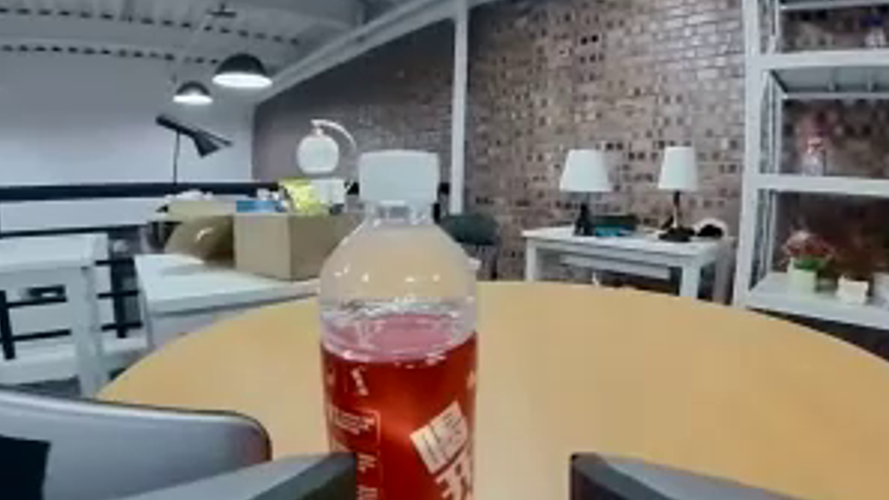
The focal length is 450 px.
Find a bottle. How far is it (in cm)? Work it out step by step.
Position in the image: (396, 288)
Endpoints: (327, 399), (474, 399)
Span in the image = 474 − 327 = 147 px
Physical span ≈ 5.6 cm
Distance from the camera = focal length × physical span / span in the image = 450 × 5.6 / 147 = 17.1 cm
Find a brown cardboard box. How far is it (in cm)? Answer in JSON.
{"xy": [282, 247], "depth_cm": 89.3}
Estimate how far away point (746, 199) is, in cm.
145.3
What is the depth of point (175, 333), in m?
0.764
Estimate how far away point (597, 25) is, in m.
2.604
